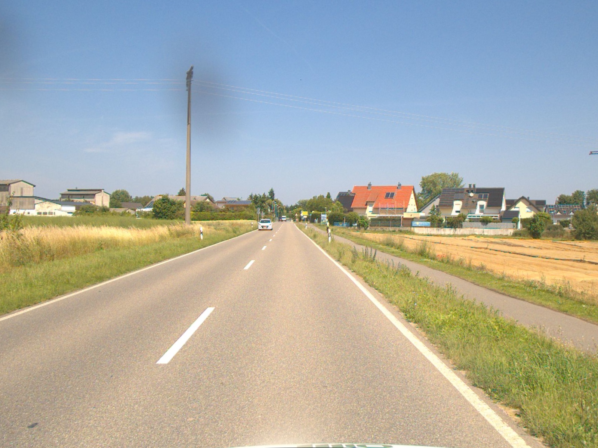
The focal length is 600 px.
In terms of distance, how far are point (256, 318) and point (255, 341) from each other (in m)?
1.59

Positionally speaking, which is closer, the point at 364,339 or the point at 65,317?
the point at 364,339

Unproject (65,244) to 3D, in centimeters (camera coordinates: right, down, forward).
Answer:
(-874, 73, 2286)

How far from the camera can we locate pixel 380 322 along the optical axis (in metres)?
9.33

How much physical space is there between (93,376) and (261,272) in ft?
37.9

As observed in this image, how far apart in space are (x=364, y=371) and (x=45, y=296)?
7.83m

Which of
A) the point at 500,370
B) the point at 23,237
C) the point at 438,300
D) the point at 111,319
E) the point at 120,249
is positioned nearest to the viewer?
the point at 500,370

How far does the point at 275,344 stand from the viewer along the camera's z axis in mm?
7523

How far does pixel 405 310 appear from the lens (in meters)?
10.6

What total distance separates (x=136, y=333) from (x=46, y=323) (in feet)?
6.07

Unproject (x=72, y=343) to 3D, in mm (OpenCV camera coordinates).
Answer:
(-2813, 1416, 7563)

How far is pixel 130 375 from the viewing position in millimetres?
5938

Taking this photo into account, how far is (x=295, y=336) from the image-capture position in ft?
26.0

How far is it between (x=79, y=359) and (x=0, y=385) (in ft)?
3.67

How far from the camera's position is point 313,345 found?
744cm

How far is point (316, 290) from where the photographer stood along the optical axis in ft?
43.5

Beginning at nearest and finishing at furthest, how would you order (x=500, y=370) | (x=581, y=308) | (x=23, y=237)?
(x=500, y=370), (x=581, y=308), (x=23, y=237)

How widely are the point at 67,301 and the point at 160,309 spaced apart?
7.47ft

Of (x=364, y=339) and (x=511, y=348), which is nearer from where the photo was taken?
(x=511, y=348)

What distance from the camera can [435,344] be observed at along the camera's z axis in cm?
769

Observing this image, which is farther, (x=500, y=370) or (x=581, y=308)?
(x=581, y=308)

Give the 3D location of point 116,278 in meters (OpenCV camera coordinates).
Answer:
(-4.70, 1.34, 15.65)

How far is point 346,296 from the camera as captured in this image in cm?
1248
